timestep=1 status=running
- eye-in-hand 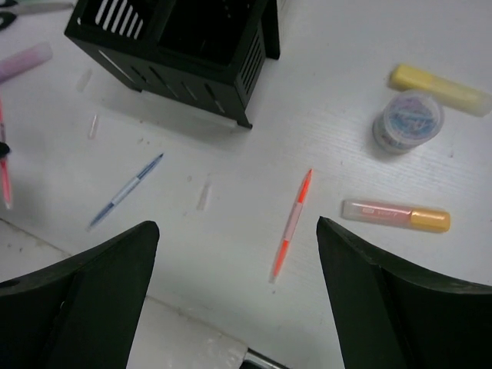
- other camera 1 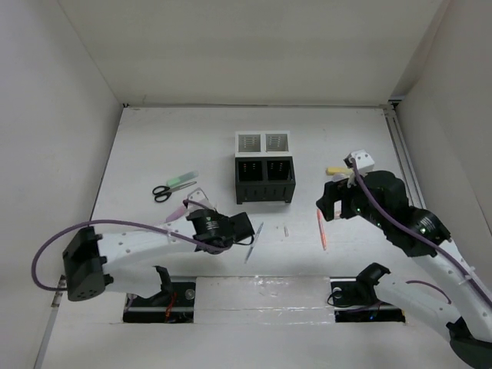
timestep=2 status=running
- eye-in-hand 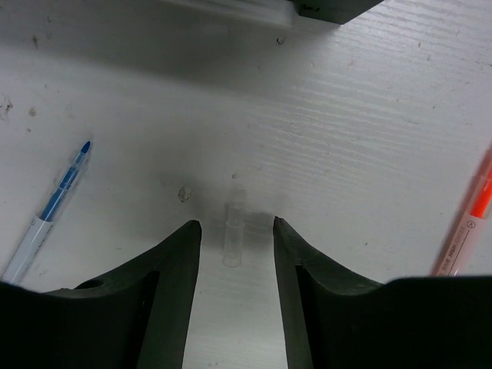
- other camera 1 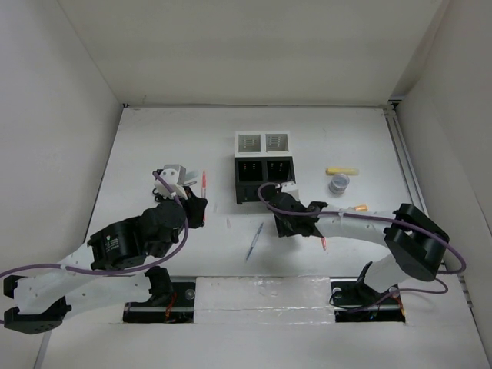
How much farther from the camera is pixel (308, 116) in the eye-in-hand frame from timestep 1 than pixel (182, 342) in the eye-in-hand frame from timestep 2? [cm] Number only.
28.8
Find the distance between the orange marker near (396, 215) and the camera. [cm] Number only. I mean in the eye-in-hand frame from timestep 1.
35.3
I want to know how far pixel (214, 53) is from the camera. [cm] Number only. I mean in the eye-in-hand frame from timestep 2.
13.0
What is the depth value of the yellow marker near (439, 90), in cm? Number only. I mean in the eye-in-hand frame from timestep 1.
35.4
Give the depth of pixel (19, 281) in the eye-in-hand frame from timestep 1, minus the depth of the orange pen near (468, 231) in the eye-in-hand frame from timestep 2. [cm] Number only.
-7.9
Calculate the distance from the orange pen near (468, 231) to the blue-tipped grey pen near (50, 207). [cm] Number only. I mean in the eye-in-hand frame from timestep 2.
21.7
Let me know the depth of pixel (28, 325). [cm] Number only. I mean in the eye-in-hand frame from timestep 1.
6.2
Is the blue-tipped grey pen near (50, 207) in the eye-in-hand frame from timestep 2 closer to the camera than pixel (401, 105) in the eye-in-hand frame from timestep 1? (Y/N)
Y.
